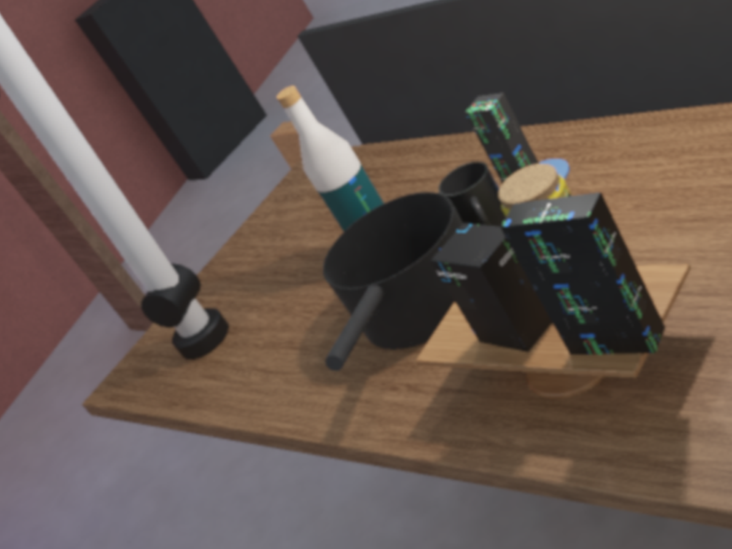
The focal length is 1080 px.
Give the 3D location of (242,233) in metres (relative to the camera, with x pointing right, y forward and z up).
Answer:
(-0.227, 1.999, 0.076)

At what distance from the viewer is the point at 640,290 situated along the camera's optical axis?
1068 millimetres

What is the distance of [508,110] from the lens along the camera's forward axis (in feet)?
4.807

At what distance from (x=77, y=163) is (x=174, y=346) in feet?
1.123

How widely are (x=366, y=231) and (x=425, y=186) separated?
0.840 ft

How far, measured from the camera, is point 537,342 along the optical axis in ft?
3.908

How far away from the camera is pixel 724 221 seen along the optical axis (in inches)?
52.09

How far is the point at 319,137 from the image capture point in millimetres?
1559

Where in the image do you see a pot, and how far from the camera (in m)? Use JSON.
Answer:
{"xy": [384, 255], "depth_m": 1.581}

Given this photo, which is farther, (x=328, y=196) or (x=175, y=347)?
(x=175, y=347)

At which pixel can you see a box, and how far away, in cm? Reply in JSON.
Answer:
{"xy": [584, 276], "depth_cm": 105.3}

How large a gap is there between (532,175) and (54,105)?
0.663 metres

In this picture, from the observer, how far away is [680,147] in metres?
1.498

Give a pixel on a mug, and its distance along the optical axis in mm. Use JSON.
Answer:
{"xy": [475, 199], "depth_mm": 1497}

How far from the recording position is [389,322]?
142.7 cm

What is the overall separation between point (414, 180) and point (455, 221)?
0.404 meters

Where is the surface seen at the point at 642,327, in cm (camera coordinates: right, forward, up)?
(27.2, 106.6, -5.2)

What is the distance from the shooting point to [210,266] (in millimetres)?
1956

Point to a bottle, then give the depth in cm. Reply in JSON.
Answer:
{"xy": [330, 164], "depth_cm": 156.2}
